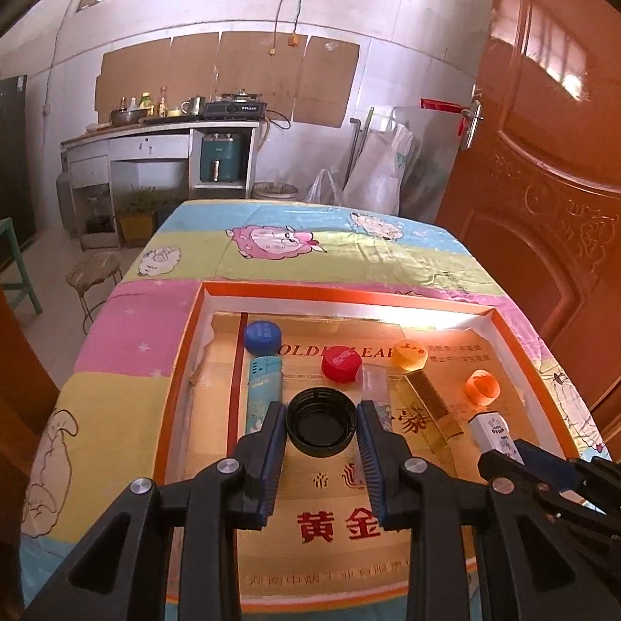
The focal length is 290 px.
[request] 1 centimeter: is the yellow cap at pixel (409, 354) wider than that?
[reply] Yes.
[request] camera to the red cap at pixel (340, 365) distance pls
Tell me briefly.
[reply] 21 centimeters, roughly.
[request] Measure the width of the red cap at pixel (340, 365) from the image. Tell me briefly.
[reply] Best guess: 3 centimeters.
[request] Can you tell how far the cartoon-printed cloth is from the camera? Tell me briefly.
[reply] I'd say 14 centimeters.
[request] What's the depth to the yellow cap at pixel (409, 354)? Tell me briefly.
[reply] Approximately 23 centimeters.
